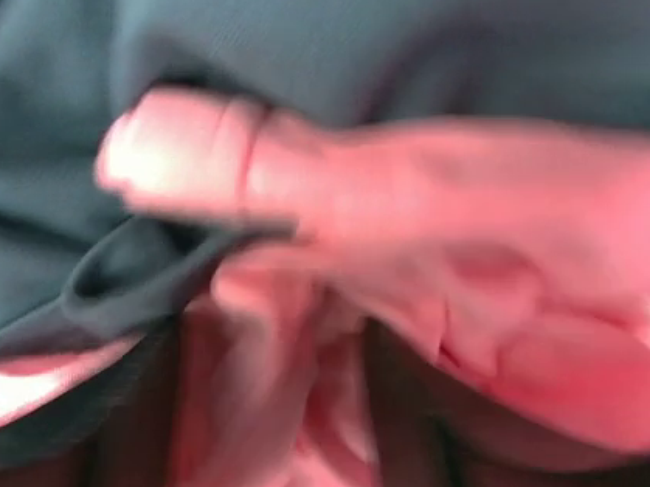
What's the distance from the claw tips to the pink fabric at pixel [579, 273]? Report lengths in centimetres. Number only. 7.0
